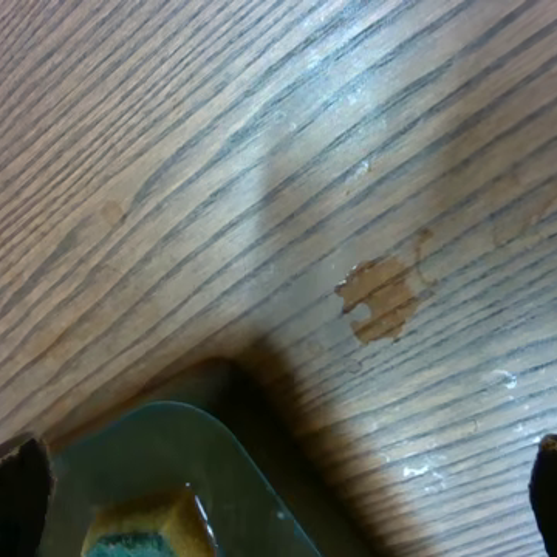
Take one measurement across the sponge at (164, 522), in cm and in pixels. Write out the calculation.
Physical size: about 5.3 cm
Opposite edges: (93, 522), (208, 522)
Apparent size = 208 - 93 = 115 px
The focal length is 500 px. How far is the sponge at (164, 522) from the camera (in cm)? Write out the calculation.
Distance from the camera = focal length * physical size / apparent size = 500 * 5.3 / 115 = 23.0 cm
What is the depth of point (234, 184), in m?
0.18
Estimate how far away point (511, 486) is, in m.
0.20
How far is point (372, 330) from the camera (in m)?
0.19
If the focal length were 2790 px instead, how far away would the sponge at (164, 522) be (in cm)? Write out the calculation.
Distance from the camera = focal length * physical size / apparent size = 2790 * 5.3 / 115 = 128.6 cm
